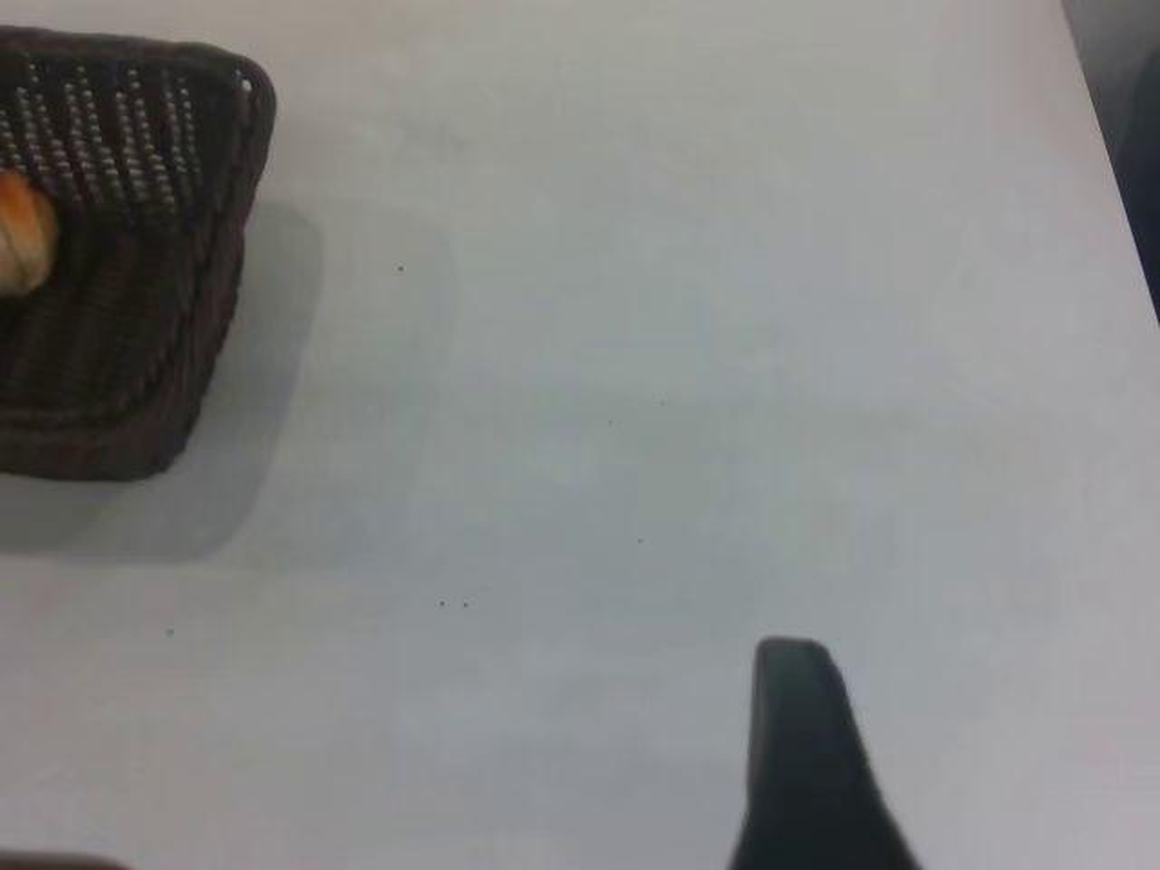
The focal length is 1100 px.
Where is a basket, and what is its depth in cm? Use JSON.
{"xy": [127, 309], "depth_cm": 50.8}
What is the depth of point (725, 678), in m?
0.442
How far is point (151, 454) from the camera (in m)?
0.441
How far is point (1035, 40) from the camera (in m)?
0.643
